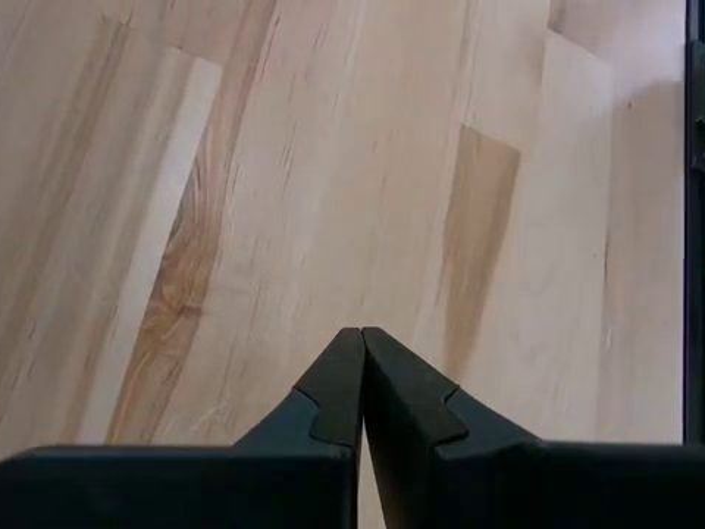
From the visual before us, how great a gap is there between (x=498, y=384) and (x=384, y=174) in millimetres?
90

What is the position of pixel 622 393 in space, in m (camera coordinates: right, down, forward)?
(0.114, 0.055, 0.207)

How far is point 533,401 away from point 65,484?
182 mm

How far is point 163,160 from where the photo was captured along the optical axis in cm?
14.5

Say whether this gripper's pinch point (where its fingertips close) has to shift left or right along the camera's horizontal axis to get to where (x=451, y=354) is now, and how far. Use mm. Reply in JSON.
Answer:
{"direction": "right", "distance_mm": 33}

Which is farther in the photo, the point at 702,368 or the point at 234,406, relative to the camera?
the point at 702,368

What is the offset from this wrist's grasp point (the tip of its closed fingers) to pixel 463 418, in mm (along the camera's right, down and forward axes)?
(12, 1, -44)

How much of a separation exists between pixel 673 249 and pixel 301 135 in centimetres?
19.0

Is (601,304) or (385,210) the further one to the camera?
(601,304)

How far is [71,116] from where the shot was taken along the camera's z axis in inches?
5.36

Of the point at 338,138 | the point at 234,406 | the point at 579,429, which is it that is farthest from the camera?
the point at 579,429

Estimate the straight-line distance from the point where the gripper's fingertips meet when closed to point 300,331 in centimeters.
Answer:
4.8

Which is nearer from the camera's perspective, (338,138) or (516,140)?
(338,138)

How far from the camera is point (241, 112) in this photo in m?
0.159

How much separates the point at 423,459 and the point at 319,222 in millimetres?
110

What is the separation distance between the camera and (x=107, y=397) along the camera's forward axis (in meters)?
0.127

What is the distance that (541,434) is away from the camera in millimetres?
186

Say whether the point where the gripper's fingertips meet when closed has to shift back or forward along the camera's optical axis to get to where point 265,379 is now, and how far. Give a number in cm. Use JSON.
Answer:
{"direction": "forward", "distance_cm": 3.6}

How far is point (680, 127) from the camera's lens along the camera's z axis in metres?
0.259

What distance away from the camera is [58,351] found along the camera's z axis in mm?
124

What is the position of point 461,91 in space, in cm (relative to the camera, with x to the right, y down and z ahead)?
(4.5, -7.2, 20.1)

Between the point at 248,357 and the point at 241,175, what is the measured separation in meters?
0.059

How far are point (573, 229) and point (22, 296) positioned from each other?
20.8 centimetres

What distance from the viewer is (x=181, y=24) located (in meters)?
0.156

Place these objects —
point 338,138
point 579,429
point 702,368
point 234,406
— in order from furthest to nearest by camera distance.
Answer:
point 702,368 > point 579,429 > point 338,138 > point 234,406

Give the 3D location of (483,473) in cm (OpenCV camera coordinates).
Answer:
(1.3, 2.0, 4.6)

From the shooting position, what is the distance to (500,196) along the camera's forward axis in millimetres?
199
